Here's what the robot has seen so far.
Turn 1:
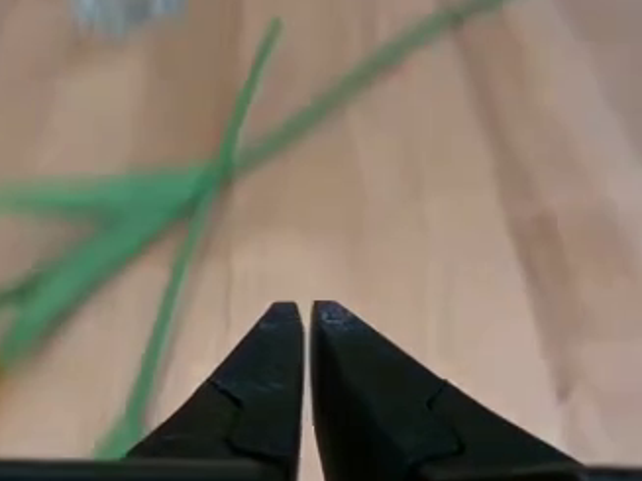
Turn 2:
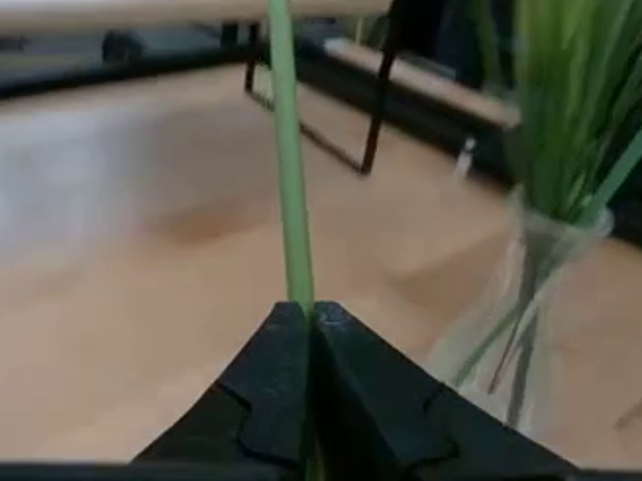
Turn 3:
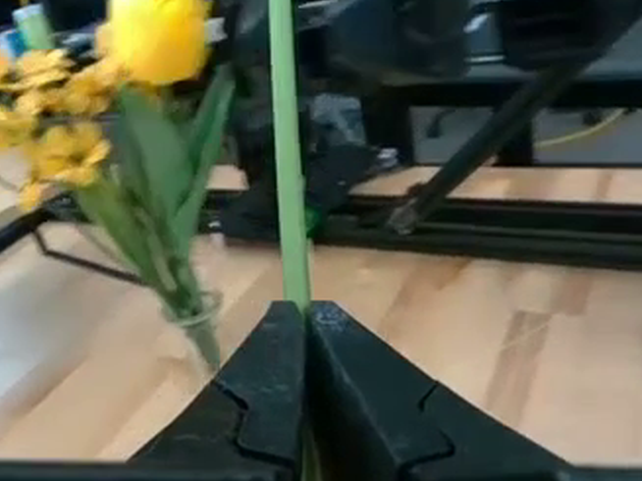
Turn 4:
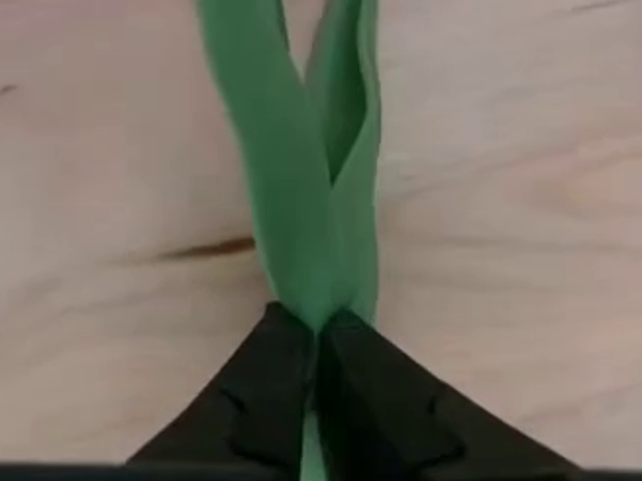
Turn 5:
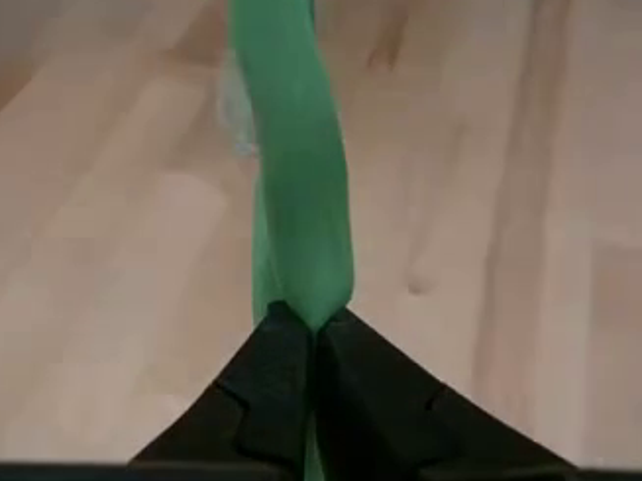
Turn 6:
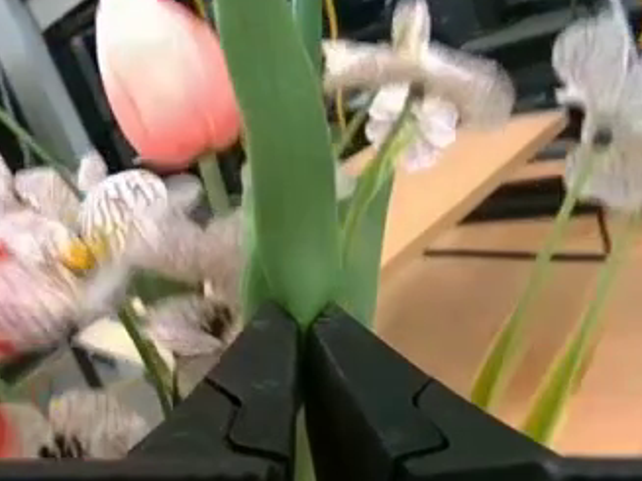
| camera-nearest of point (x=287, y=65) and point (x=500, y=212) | point (x=287, y=65) |
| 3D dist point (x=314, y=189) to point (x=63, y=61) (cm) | 524.4 |
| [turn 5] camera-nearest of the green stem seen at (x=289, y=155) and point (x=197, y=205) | green stem seen at (x=289, y=155) |
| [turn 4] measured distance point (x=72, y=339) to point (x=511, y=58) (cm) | 9.2 |
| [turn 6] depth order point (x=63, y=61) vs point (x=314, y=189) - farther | point (x=63, y=61) |
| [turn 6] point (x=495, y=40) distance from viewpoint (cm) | 109.3 |
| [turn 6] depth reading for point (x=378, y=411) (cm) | 6.9 |
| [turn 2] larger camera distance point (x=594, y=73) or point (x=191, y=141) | point (x=191, y=141) |
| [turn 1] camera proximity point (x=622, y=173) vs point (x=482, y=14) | point (x=622, y=173) |
